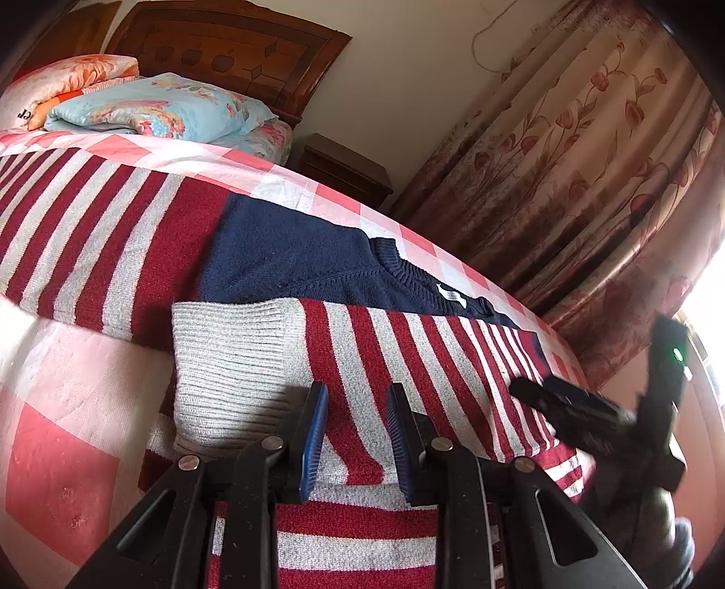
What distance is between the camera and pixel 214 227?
16.1cm

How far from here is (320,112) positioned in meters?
1.22

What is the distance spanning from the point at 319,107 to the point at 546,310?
1450 mm

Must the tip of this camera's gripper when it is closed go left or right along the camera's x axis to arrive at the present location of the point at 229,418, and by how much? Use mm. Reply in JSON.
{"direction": "left", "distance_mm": 47}

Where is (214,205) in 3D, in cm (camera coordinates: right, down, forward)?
(-10.5, -8.2, 17.4)

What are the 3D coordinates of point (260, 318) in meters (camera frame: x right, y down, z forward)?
(-0.045, 0.001, 0.124)

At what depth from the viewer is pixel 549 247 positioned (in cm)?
58.8

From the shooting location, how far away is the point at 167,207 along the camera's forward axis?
14.9 centimetres

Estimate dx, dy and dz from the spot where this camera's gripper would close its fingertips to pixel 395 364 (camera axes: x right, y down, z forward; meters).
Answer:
(0.023, -0.007, 0.032)

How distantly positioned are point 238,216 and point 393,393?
16.0 cm

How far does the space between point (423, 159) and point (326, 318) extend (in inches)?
63.46

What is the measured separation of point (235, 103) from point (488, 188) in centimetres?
95.6

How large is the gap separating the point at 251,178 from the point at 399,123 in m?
1.43

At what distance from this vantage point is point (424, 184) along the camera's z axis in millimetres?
1298

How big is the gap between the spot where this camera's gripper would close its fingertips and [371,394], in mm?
14

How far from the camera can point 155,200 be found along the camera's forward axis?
0.15 metres

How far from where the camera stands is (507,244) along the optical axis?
73.9cm

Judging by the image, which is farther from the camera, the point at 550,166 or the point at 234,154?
the point at 550,166

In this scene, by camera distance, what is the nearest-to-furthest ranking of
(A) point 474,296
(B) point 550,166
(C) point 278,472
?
(C) point 278,472 → (A) point 474,296 → (B) point 550,166

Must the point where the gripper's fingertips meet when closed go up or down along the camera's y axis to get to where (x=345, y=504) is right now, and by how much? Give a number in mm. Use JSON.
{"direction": "down", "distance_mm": 44}

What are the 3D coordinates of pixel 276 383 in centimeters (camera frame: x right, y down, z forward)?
(-3.4, 2.9, 11.4)

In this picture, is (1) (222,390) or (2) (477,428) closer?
(1) (222,390)

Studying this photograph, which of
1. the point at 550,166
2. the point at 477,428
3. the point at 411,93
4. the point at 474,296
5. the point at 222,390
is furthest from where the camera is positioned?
the point at 411,93

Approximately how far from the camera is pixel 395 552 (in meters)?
0.09

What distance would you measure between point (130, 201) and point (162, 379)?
0.14 metres

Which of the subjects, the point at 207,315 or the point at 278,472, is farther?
the point at 207,315

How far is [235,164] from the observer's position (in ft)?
0.77
